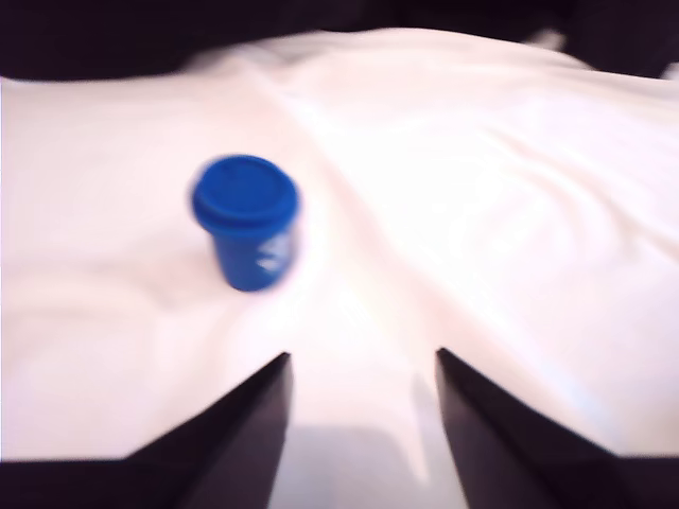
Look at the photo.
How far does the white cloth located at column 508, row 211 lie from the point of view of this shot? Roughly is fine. 245 millimetres.
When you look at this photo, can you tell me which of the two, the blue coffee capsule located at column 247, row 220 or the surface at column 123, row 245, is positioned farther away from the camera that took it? The surface at column 123, row 245.
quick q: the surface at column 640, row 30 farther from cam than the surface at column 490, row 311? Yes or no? Yes.
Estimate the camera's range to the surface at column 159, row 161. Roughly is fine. 250 millimetres.
